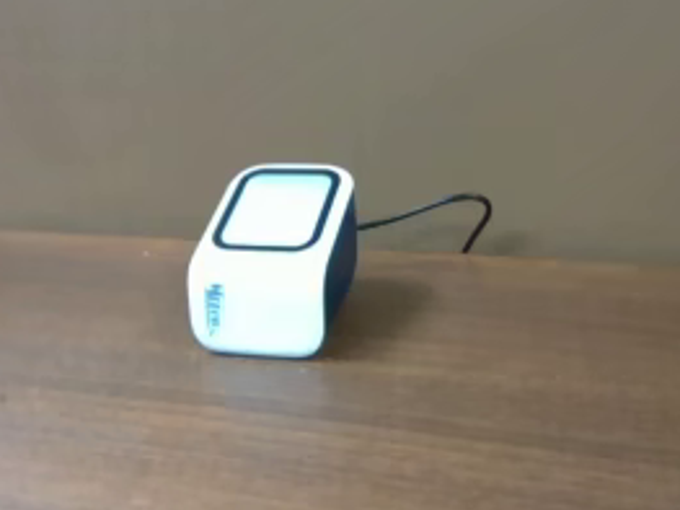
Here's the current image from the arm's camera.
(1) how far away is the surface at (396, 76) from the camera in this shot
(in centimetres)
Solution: Depth: 63.2 cm.
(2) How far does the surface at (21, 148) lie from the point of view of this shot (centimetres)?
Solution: 76.4 cm from the camera.
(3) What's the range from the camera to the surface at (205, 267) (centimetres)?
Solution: Approximately 52.3 cm.
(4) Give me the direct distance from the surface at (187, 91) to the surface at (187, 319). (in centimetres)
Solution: I'd say 20.7 cm.
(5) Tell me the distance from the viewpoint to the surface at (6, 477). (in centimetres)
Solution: 44.1 cm from the camera.
